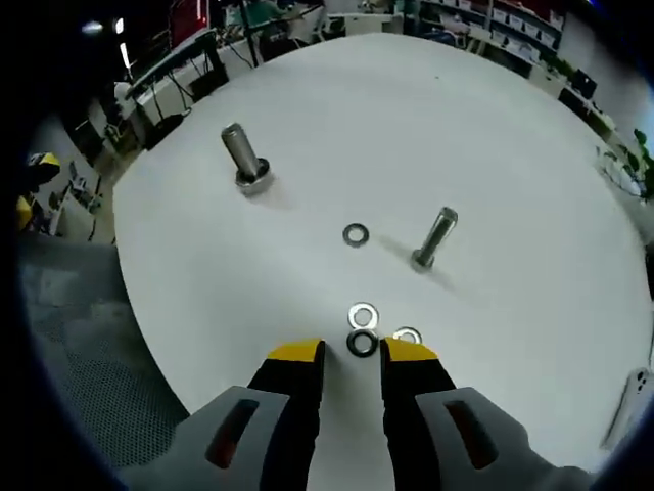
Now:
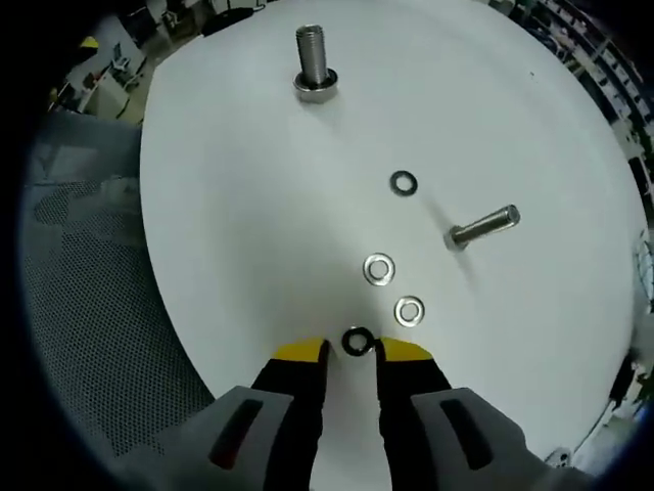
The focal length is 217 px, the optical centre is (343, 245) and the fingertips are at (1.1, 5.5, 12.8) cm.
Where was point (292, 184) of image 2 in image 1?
[261, 270]
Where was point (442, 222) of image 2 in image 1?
[403, 252]
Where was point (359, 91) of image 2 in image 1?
[291, 168]
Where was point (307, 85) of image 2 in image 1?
[246, 180]
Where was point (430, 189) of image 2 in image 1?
[380, 228]
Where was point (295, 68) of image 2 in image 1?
[232, 167]
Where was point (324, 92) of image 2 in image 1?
[263, 181]
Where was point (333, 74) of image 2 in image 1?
[265, 161]
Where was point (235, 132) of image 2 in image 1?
[198, 238]
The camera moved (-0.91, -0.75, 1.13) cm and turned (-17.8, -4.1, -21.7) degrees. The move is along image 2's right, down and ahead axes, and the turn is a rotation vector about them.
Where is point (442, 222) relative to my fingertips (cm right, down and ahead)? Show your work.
Same point in image 1: (403, 252)
Lens distortion: too large to triangulate
Depth ~ 13.4 cm
Right of the camera ~ 6.7 cm
Down from the camera ~ -1.6 cm
Offset = (right, down, depth) - fingertips = (6.7, -1.6, 13.4) - (1.1, 5.5, 12.8) = (5.6, -7.1, 0.6) cm
If I closed now, would that point be between the fingertips? no
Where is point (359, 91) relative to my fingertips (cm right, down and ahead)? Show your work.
Same point in image 1: (291, 168)
Lens distortion: too large to triangulate
Depth ~ 15.4 cm
Right of the camera ~ 1.4 cm
Down from the camera ~ -13.4 cm
Offset = (right, down, depth) - fingertips = (1.4, -13.4, 15.4) - (1.1, 5.5, 12.8) = (0.3, -18.9, 2.6) cm
If I closed now, would that point be between the fingertips? no
